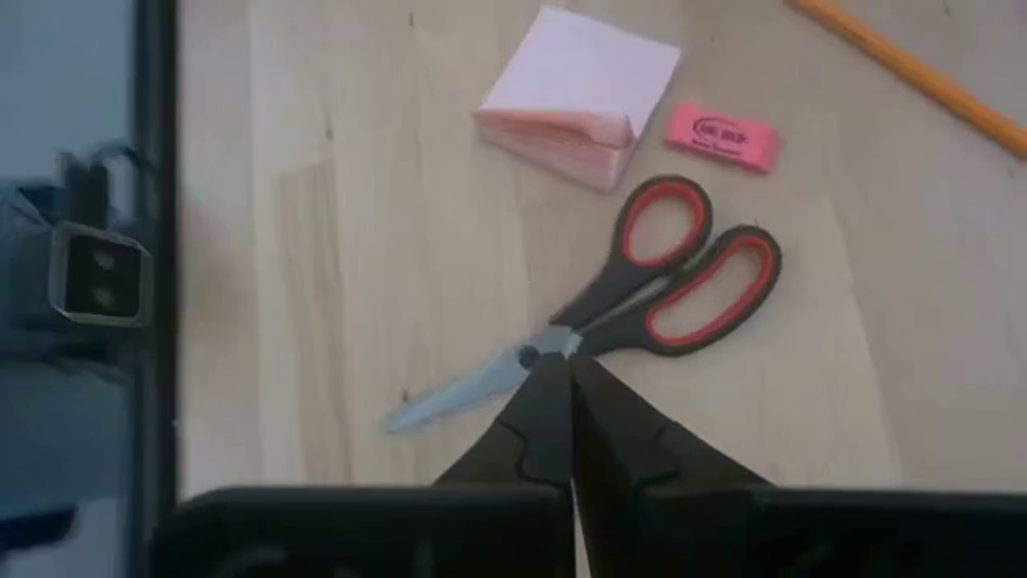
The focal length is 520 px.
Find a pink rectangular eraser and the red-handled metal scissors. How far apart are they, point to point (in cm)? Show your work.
Pink rectangular eraser: pixel (740, 142), depth ≈ 23.4 cm
Red-handled metal scissors: pixel (589, 329), depth ≈ 23.2 cm
Difference across the image ≈ 10.9 cm
Depth difference = 23.4 - 23.2 = 0.2 cm
Straight-line distance = √(difference across the image² + depth difference²) = √(10.9² + 0.2²) = 10.9 cm
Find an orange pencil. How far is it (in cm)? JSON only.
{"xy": [893, 56], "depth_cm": 23.3}
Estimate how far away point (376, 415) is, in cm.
24.9
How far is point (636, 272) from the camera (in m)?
0.23
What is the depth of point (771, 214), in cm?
23.4
